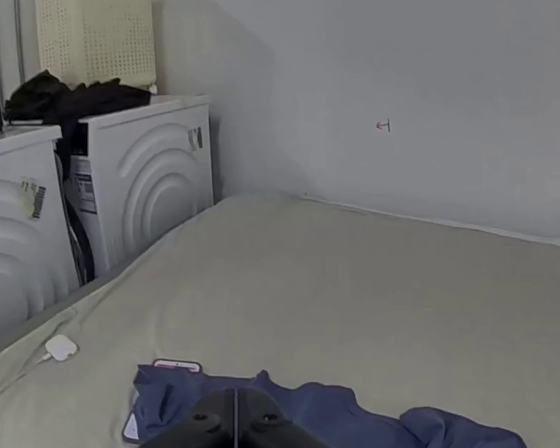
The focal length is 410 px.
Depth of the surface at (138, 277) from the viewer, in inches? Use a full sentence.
The distance from the camera to the surface at (138, 277) is 32.9 inches.
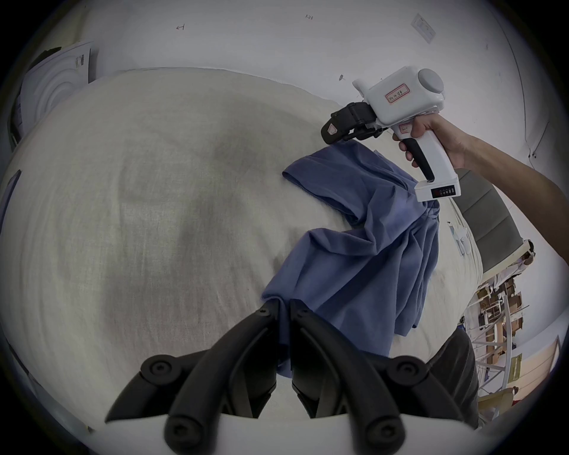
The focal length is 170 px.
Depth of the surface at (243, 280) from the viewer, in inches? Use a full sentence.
The distance from the camera to the surface at (243, 280) is 4.9 inches.
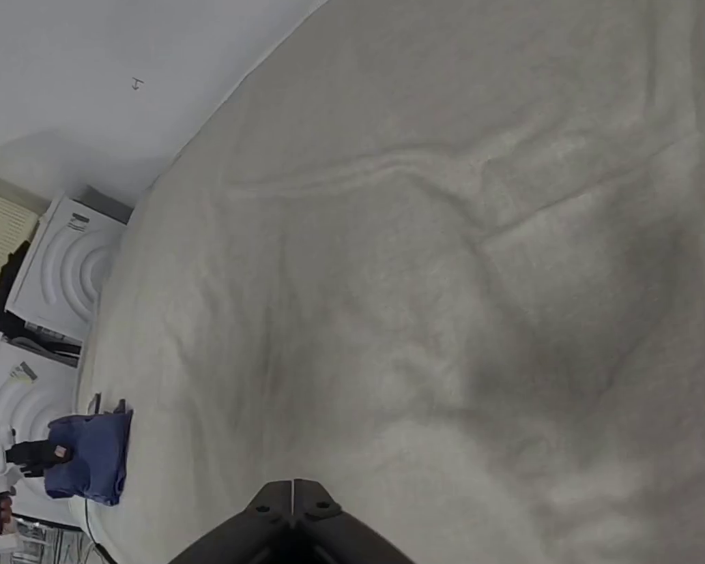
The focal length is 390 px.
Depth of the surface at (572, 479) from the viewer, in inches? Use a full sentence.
The distance from the camera to the surface at (572, 479) is 5.8 inches.
